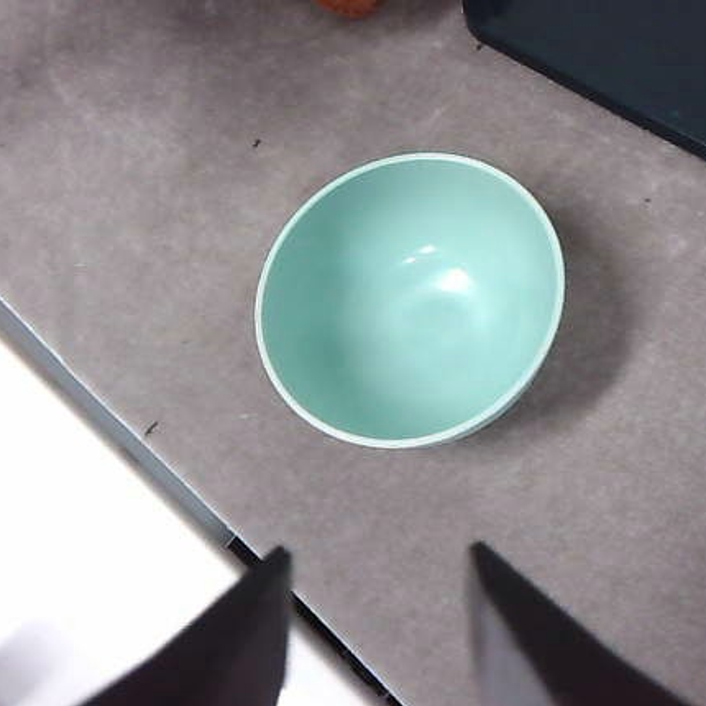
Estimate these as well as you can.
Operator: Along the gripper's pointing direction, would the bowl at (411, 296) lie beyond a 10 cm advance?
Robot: yes
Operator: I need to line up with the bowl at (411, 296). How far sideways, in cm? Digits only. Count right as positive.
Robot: +1.6
